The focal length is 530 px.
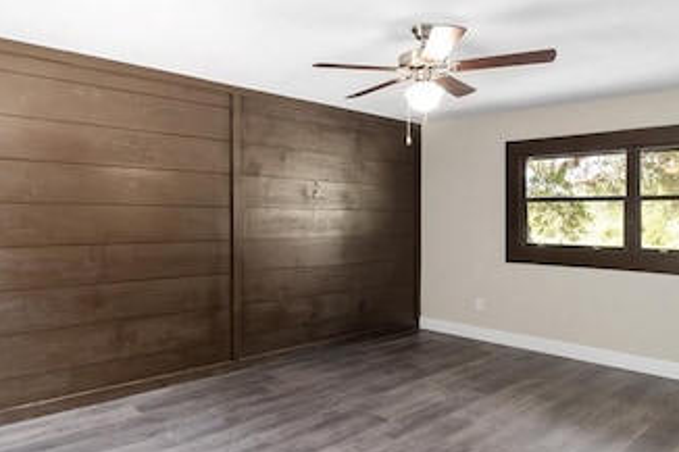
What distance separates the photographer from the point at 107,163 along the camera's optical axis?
3.36 m

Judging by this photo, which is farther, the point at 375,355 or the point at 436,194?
the point at 436,194

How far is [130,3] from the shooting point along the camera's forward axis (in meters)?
2.47

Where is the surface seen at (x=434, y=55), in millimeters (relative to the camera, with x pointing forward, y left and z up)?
(2912, -466, 912)

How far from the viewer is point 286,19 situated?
284 centimetres

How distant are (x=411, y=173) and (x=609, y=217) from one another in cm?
192

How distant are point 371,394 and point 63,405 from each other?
2113 mm

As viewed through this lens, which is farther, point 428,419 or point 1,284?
point 428,419

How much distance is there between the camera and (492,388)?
428 centimetres

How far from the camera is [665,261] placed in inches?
191

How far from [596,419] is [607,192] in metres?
2.19

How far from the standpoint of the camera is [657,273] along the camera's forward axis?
16.0 feet

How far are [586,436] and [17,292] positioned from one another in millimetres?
3499

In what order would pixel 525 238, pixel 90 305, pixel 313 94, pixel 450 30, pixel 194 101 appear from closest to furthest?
pixel 450 30 → pixel 90 305 → pixel 194 101 → pixel 313 94 → pixel 525 238

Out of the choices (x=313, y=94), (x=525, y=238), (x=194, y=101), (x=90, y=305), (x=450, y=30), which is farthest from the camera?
(x=525, y=238)

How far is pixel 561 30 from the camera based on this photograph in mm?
3209

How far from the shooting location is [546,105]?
5298 millimetres

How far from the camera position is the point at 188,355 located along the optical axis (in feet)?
12.9

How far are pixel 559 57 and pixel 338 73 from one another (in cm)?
145

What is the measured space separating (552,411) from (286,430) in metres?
1.83

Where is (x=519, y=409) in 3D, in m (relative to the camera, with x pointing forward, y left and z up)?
(3.86, -1.14, -1.21)

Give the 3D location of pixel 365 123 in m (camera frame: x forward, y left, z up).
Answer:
(5.55, -0.21, 1.06)
